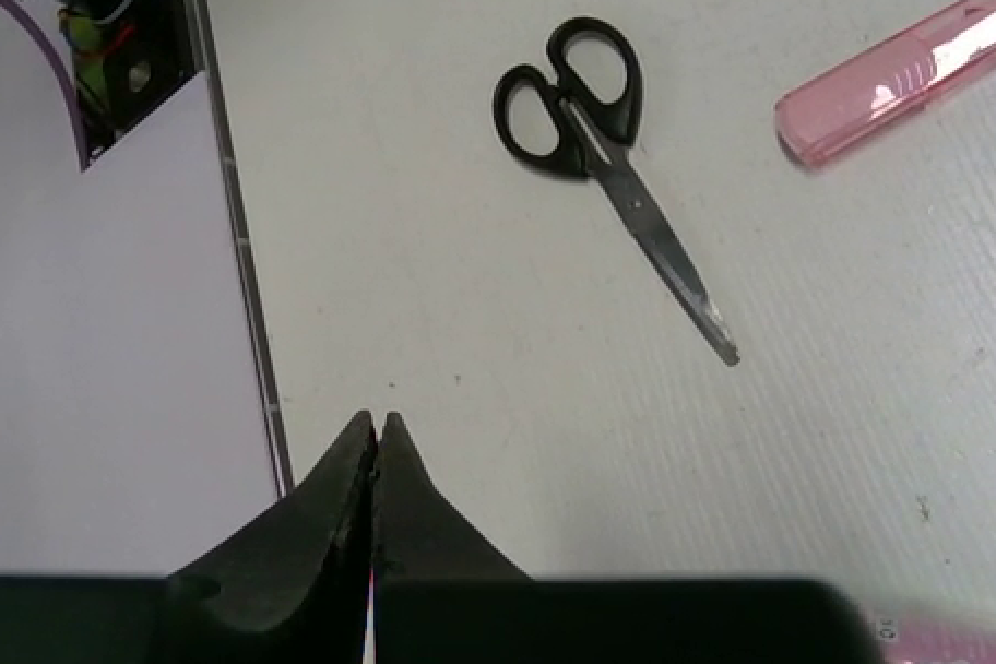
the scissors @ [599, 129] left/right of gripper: Right.
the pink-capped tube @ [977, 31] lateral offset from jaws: 18 centimeters to the right.
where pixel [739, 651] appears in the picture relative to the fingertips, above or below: Below.
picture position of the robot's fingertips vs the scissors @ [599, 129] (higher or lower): Lower.
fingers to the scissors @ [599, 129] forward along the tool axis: 20 centimeters.
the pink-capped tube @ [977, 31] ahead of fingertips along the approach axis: 16 centimeters.
